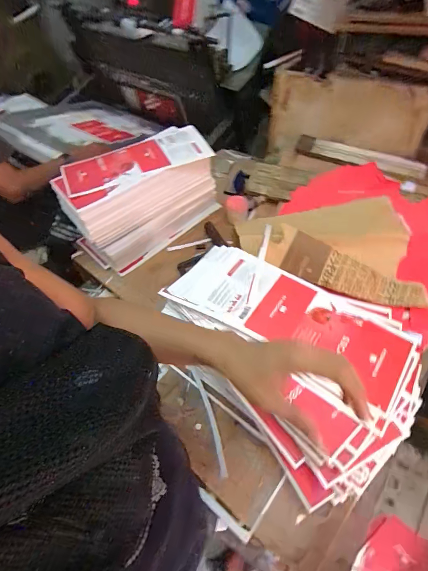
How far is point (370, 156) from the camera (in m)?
1.005
